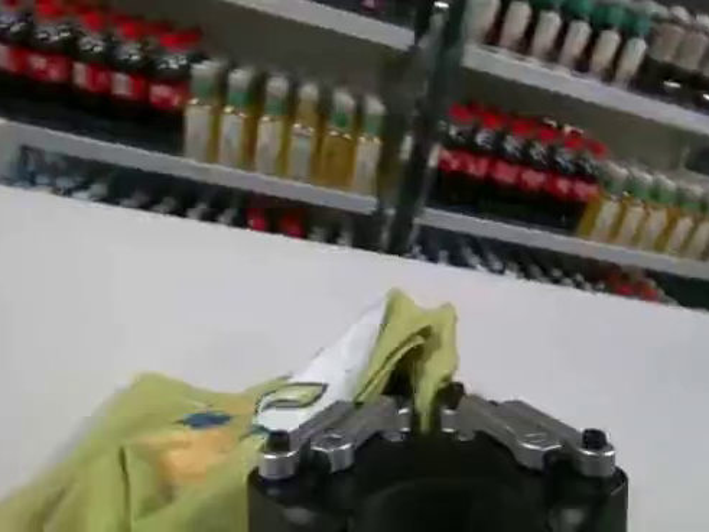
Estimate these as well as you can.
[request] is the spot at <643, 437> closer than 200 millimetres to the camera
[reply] no
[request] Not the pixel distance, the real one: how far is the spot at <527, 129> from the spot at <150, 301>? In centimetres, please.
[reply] 98 centimetres
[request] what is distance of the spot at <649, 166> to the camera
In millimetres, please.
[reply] 1320 millimetres
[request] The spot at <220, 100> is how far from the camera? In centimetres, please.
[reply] 103 centimetres
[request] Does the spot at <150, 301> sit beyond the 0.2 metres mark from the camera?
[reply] yes
